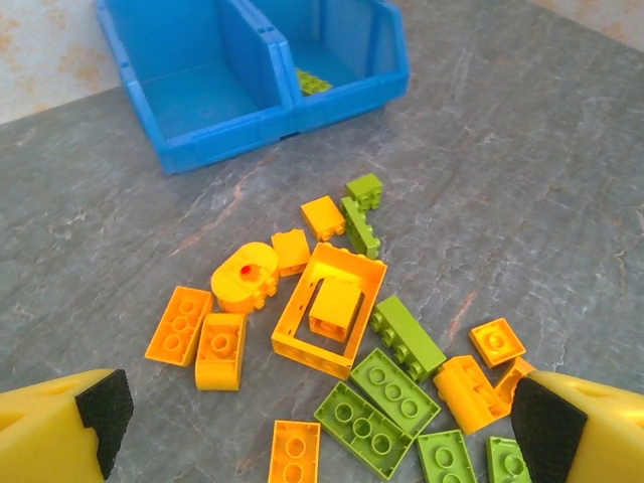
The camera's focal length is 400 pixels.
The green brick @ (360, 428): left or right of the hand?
right
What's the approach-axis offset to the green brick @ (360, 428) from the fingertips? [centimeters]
12.5 centimeters
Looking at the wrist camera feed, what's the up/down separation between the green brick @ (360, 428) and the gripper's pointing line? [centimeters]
16.7 centimeters down
